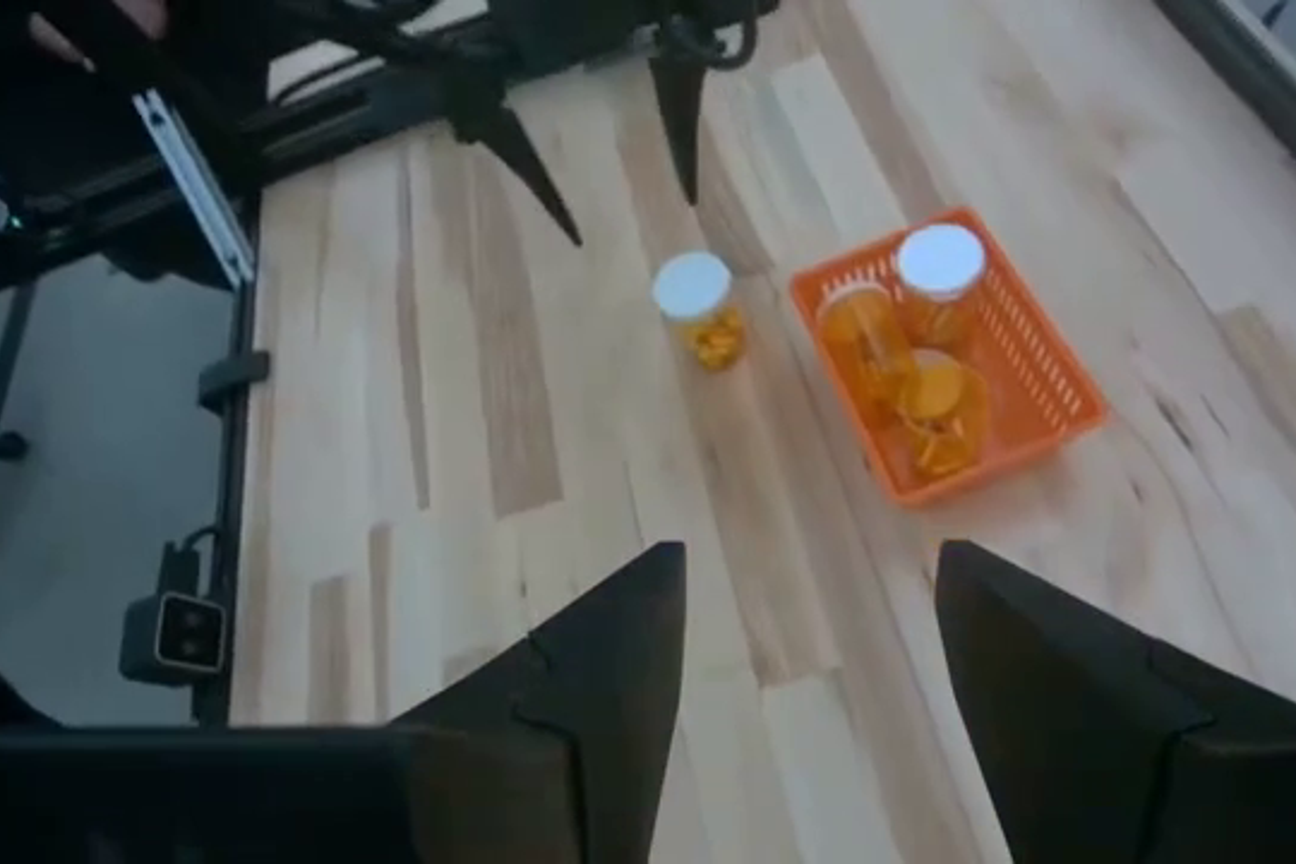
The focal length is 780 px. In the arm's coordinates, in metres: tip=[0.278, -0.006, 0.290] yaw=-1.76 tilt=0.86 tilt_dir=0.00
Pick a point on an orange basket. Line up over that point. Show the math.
Orange basket: at (1050, 404)
Going straight down, the gripper lands at: (897, 761)
Offset right in the image ≈ 0.096 m
Offset up in the image ≈ 0.171 m
Image right, in the arm's axes = (cos(yaw), sin(yaw)) = (cos(-1.76), sin(-1.76)) = (-0.188, -0.982)
Image up, in the arm's axes = (-sin(yaw), cos(yaw)) = (0.982, -0.188)
Move = offset right × image right + offset up × image up = 0.096 × (-0.188, -0.982) + 0.171 × (0.982, -0.188) = (0.150, -0.126) m
Target = tip + move = (0.278, -0.006) + (0.150, -0.126) = (0.428, -0.132) m
Distance to move = √(0.150² + (-0.126)²) = 0.196 m
Lined up to begin with (within 0.02 m)? 0.196 ≥ 0.02, so no
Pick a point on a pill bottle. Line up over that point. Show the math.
Pill bottle: at (692, 289)
Going straight down, the gripper lands at: (897, 761)
Offset right in the image ≈ -0.090 m
Offset up in the image ≈ 0.247 m
Image right, in the arm's axes = (cos(yaw), sin(yaw)) = (cos(-1.76), sin(-1.76)) = (-0.188, -0.982)
Image up, in the arm's axes = (-sin(yaw), cos(yaw)) = (0.982, -0.188)
Move = offset right × image right + offset up × image up = -0.090 × (-0.188, -0.982) + 0.247 × (0.982, -0.188) = (0.259, 0.042) m
Target = tip + move = (0.278, -0.006) + (0.259, 0.042) = (0.537, 0.036) m
Distance to move = √(0.259² + 0.042²) = 0.262 m
Lined up to begin with (within 0.02 m)? 0.262 ≥ 0.02, so no
